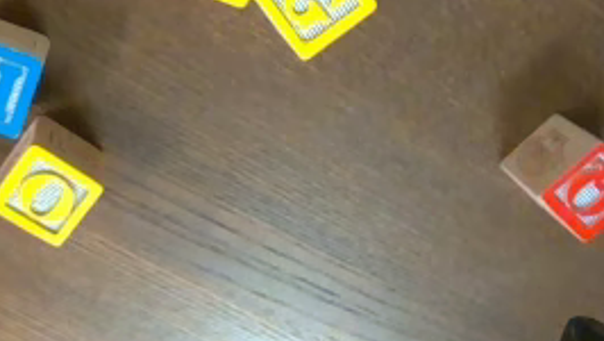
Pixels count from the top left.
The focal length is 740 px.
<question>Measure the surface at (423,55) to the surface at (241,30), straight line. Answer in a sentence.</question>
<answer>The segment joining the surface at (423,55) and the surface at (241,30) has a length of 0.07 meters.</answer>
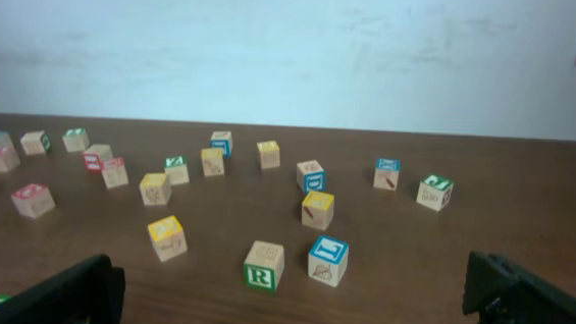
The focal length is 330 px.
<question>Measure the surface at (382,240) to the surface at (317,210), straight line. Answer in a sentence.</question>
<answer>The segment joining the surface at (382,240) and the surface at (317,210) has a length of 0.08 meters.</answer>
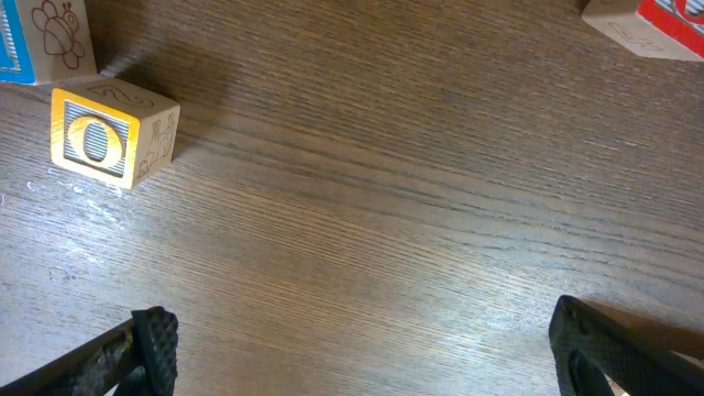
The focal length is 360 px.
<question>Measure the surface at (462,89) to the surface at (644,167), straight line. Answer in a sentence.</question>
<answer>The segment joining the surface at (462,89) and the surface at (644,167) has a length of 0.09 meters.</answer>
